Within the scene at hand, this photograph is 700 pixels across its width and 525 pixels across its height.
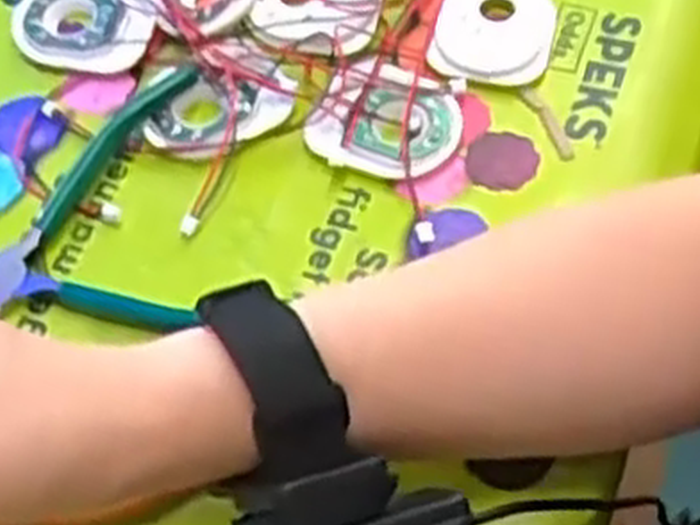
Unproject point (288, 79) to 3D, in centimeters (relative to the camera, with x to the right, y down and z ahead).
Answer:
(-2.4, -7.2, 46.5)

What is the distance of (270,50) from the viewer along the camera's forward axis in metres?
0.479

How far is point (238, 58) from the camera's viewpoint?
1.560ft

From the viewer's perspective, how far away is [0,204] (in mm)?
465

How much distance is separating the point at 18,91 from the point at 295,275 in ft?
0.480

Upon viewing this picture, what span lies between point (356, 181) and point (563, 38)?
0.353 ft

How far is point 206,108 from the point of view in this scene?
1.560 ft

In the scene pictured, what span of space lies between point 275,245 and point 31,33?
148mm

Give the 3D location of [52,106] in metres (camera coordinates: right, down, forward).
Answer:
(-0.116, -0.061, 0.475)

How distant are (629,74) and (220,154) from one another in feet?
0.541

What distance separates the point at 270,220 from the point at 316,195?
0.067ft

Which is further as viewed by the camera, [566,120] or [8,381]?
[566,120]

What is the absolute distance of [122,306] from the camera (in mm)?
427

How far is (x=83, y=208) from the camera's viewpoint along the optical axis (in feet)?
1.492

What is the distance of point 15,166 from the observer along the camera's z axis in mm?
466

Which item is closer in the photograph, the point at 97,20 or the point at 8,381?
the point at 8,381

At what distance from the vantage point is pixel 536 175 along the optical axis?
441mm

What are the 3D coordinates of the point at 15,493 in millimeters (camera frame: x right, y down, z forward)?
(-81, 56, 294)

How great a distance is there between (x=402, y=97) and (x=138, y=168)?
0.105 metres

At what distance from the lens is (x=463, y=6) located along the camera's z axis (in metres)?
0.476
